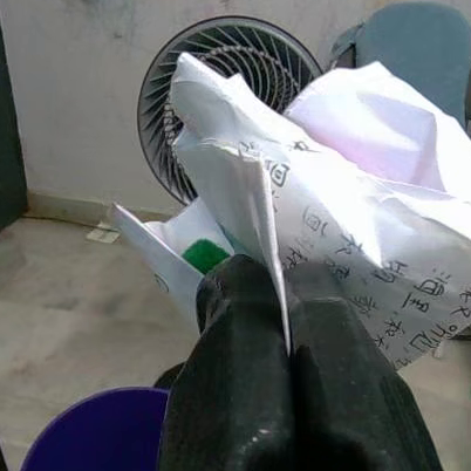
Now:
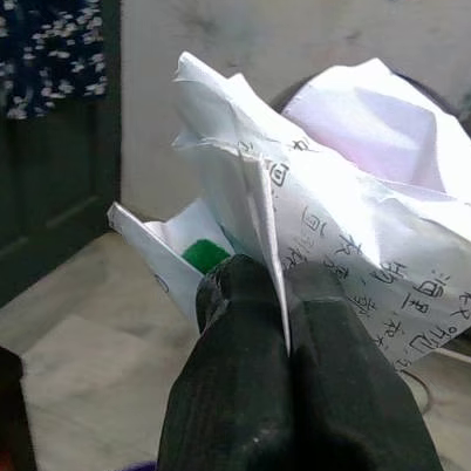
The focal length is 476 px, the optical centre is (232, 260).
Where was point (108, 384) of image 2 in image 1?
[46, 357]
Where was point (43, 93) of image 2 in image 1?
out of view
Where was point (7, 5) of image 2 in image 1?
out of view
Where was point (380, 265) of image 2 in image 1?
moved
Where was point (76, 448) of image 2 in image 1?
[25, 417]
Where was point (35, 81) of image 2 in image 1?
out of view
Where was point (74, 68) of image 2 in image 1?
out of view
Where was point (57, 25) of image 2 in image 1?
out of view
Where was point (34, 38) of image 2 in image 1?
out of view
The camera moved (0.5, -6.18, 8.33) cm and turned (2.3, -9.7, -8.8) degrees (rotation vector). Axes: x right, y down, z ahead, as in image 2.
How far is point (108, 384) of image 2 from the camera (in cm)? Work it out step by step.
In image 1: (46, 357)
Lens distortion: small
With the camera's turn undone = (46, 357) rotated by (-2.3, 9.7, 8.8) degrees = (119, 349)
Disparity in y = 349 - 384 = -35 px
Pixels from centre = 349 - 260 = 89 px
Depth = (focal length × move down - pixels from centre × move ahead) / disparity = (476 × (-6.18) - 89 × 8.33) / (-35) = (-2941.68 - 741.37) / (-35) = -3683.05 / (-35) = 105.2 cm
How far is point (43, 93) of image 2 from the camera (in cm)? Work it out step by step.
In image 1: out of view, so can't triangulate
Estimated depth ≈ 95.6 cm
